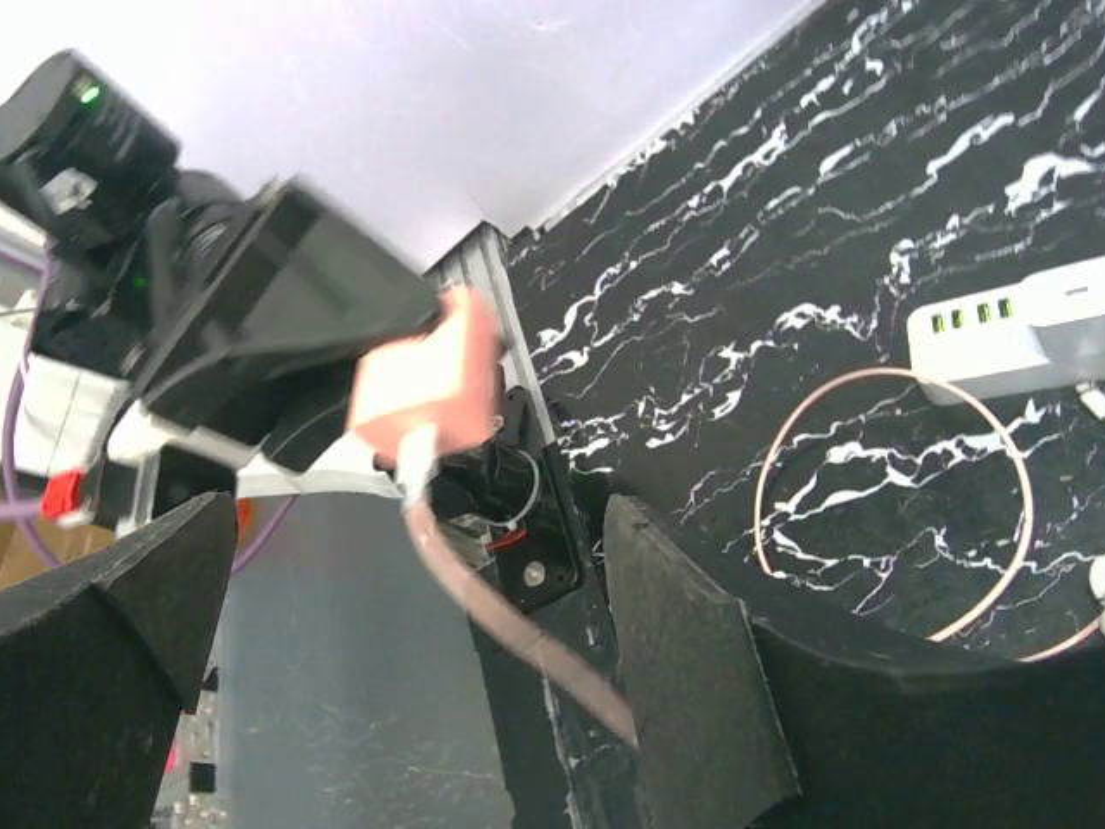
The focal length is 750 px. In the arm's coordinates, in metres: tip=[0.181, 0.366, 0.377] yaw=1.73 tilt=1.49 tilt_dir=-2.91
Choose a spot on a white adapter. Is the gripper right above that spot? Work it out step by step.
White adapter: pixel (1048, 332)
Where the gripper would land: (941, 744)
Error right in the picture: about 0.118 m
Error up in the picture: about 0.155 m
Picture right, in the arm's axes = (cos(yaw), sin(yaw)) = (cos(1.73), sin(1.73)) = (-0.159, 0.987)
Picture up, in the arm's axes = (-sin(yaw), cos(yaw)) = (-0.987, -0.159)
Move = error right * picture right + error up * picture up = 0.118 * (-0.159, 0.987) + 0.155 * (-0.987, -0.159) = (-0.172, 0.092) m
Goal = tip + move = (0.181, 0.366) + (-0.172, 0.092) = (0.009, 0.458) m
Distance to move = sqrt((-0.172)^2 + 0.092^2) = 0.195 m
Lined up (within 0.02 m)? 0.195 >= 0.02, so no
